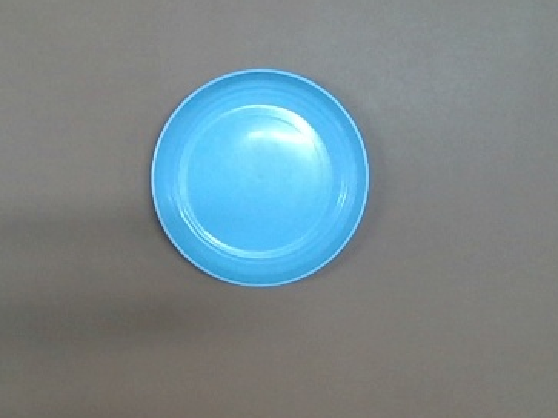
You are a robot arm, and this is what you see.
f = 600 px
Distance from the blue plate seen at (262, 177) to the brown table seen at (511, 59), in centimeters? I get 24.8 centimeters.
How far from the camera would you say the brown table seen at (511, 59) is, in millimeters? Around 534 millimeters.
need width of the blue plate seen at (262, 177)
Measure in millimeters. Just about 199 millimeters.
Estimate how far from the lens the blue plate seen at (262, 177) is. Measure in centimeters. About 55.7 centimeters from the camera.
